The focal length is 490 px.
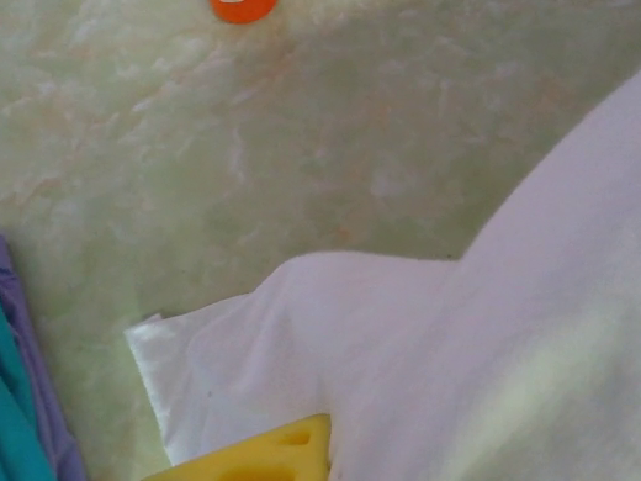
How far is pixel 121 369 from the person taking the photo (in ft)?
0.954

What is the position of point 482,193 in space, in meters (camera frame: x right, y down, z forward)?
(0.103, -0.030, 0.302)

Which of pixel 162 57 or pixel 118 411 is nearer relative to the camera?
pixel 118 411

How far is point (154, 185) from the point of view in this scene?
1.065ft

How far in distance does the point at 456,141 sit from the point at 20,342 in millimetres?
288

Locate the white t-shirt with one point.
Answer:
(545, 369)

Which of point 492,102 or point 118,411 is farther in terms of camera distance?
point 492,102

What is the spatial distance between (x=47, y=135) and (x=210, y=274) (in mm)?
157

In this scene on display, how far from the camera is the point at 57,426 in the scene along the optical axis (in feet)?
0.886

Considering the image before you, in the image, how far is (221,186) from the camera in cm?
32.0

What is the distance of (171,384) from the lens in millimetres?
278

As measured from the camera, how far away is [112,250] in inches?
12.36

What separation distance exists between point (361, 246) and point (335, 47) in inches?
5.76

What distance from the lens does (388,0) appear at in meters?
0.351

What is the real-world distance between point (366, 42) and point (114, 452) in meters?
0.307

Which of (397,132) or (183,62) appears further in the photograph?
(183,62)

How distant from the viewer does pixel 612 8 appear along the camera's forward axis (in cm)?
33.3

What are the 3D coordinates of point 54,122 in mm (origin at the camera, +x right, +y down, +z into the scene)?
(-183, -81, 346)
